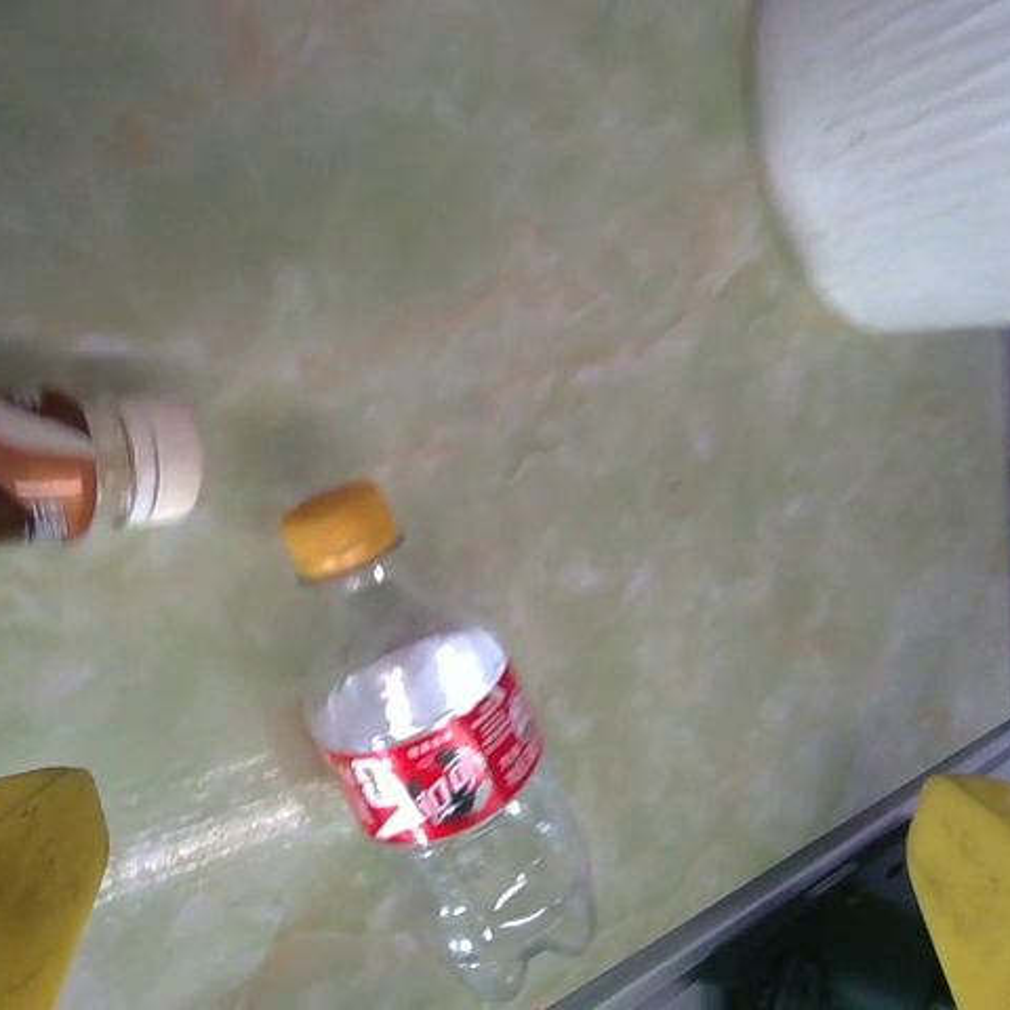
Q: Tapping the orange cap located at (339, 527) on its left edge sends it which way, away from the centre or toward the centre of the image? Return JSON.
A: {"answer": "toward the centre"}
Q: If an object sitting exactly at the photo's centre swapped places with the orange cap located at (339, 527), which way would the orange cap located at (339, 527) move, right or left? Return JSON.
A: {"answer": "right"}
